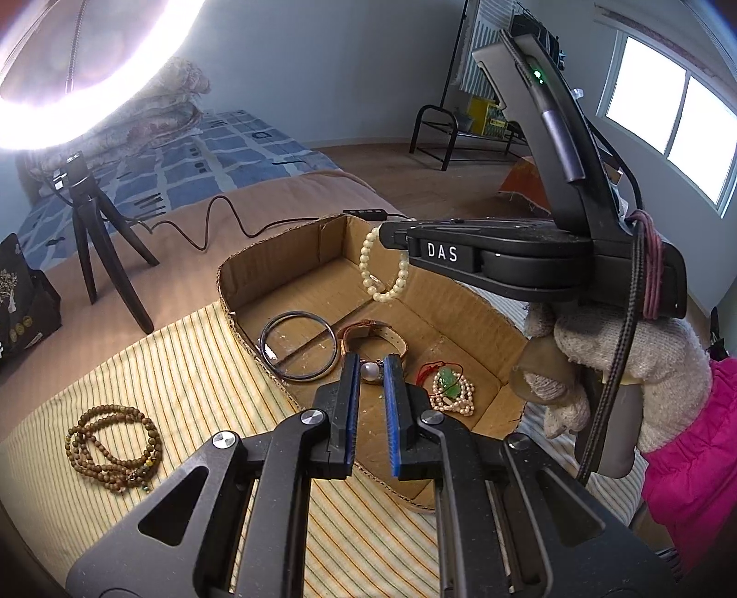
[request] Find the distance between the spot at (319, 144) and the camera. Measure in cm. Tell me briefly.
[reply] Estimated at 163.9cm.
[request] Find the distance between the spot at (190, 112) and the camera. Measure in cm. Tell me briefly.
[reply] About 69.4cm.
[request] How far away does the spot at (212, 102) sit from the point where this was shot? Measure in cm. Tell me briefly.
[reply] Roughly 105.7cm from the viewpoint.
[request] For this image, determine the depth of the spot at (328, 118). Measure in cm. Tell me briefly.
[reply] Close to 154.1cm.
